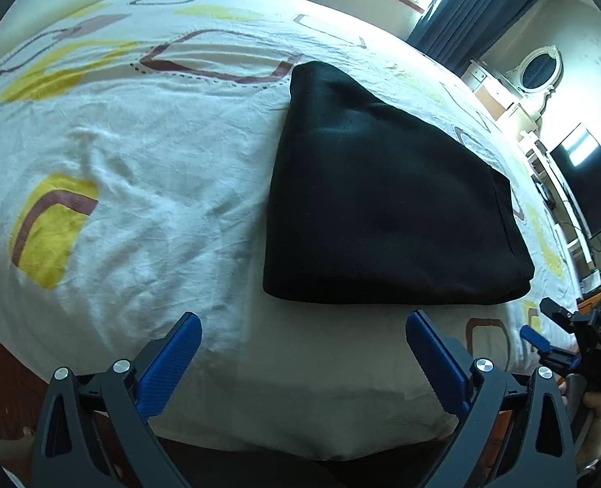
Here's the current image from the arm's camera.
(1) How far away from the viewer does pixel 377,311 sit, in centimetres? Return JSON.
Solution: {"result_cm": 16.4}
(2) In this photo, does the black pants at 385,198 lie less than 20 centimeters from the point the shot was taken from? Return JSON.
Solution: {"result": true}
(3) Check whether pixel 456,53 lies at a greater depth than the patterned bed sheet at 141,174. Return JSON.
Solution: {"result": true}
